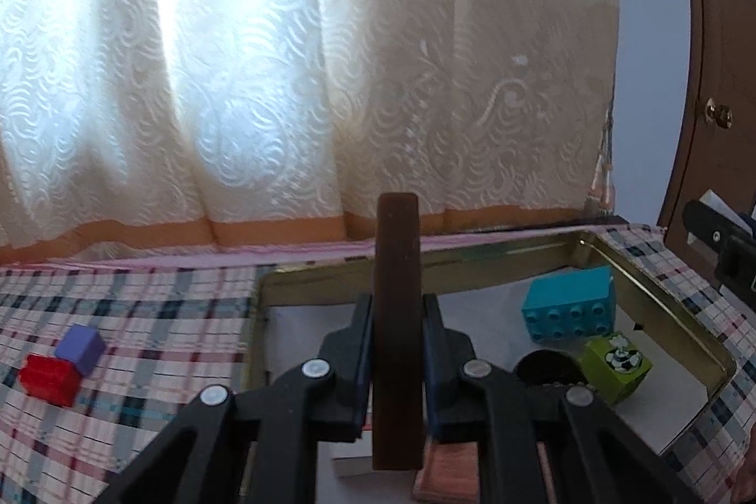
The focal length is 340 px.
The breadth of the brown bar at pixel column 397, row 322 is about 1.4 cm.
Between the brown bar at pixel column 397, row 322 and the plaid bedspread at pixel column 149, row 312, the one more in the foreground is the brown bar.
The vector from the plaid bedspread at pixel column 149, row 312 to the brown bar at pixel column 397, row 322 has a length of 25.9 cm.
